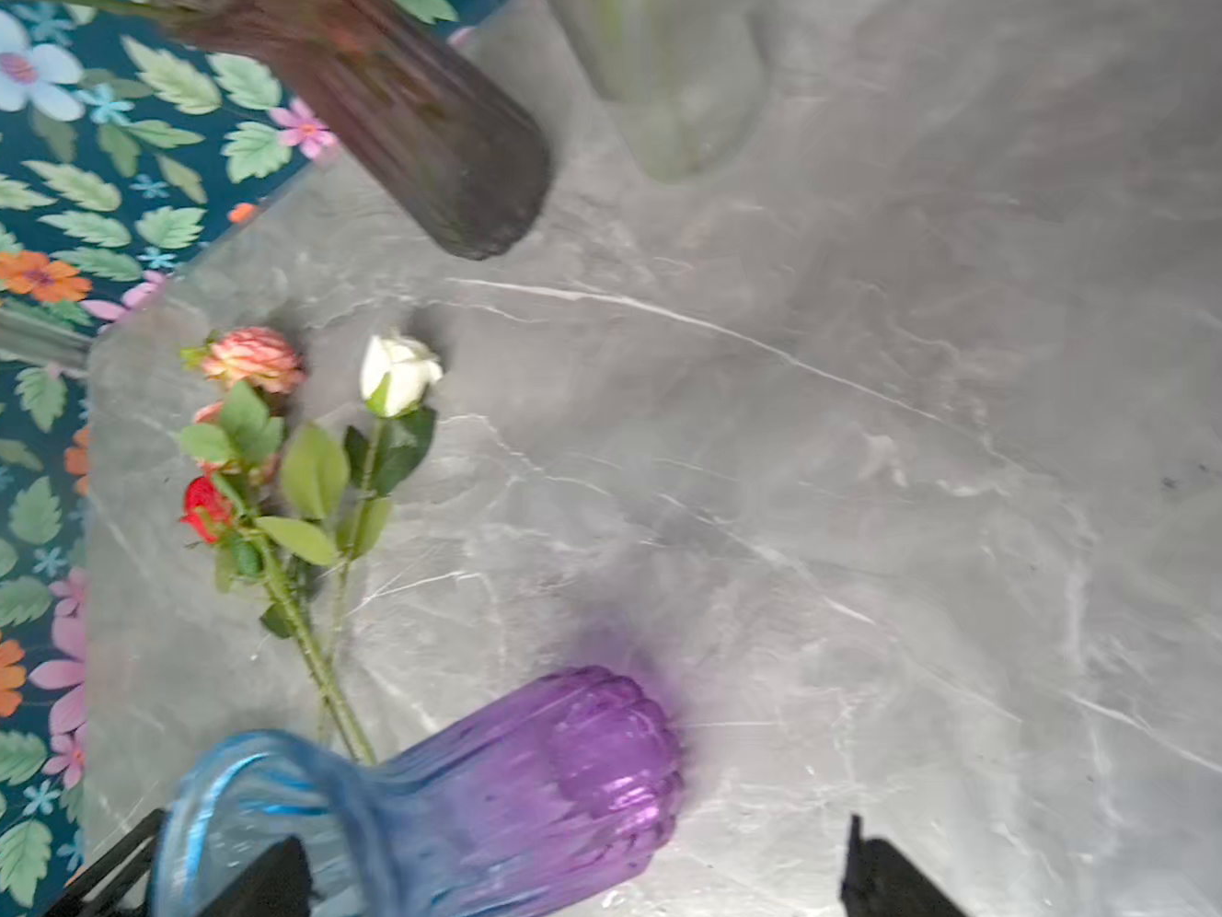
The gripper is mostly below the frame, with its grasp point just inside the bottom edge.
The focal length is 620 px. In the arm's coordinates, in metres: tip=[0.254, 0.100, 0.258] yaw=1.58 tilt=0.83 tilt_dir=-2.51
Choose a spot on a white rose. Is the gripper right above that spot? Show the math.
White rose: at (401, 362)
Spot straight below the gripper: (841, 709)
Offset right in the picture: about -0.259 m
Offset up in the picture: about 0.208 m
Picture right, in the arm's axes = (cos(yaw), sin(yaw)) = (cos(1.58), sin(1.58)) = (-0.009, 1.000)
Picture up, in the arm's axes = (-sin(yaw), cos(yaw)) = (-1.000, -0.009)
Move = offset right * picture right + offset up * picture up = -0.259 * (-0.009, 1.000) + 0.208 * (-1.000, -0.009) = (-0.206, -0.261) m
Target = tip + move = (0.254, 0.100) + (-0.206, -0.261) = (0.048, -0.161) m
Distance to move = sqrt((-0.206)^2 + (-0.261)^2) = 0.333 m
Lined up (within 0.02 m)? 0.333 >= 0.02, so no
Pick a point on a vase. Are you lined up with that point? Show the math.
Vase: at (432, 128)
Spot straight below the gripper: (841, 709)
Offset right in the picture: about -0.175 m
Offset up in the picture: about 0.299 m
Picture right, in the arm's axes = (cos(yaw), sin(yaw)) = (cos(1.58), sin(1.58)) = (-0.009, 1.000)
Picture up, in the arm's axes = (-sin(yaw), cos(yaw)) = (-1.000, -0.009)
Move = offset right * picture right + offset up * picture up = -0.175 * (-0.009, 1.000) + 0.299 * (-1.000, -0.009) = (-0.297, -0.178) m
Target = tip + move = (0.254, 0.100) + (-0.297, -0.178) = (-0.043, -0.078) m
Distance to move = sqrt((-0.297)^2 + (-0.178)^2) = 0.346 m
Lined up (within 0.02 m)? 0.346 >= 0.02, so no
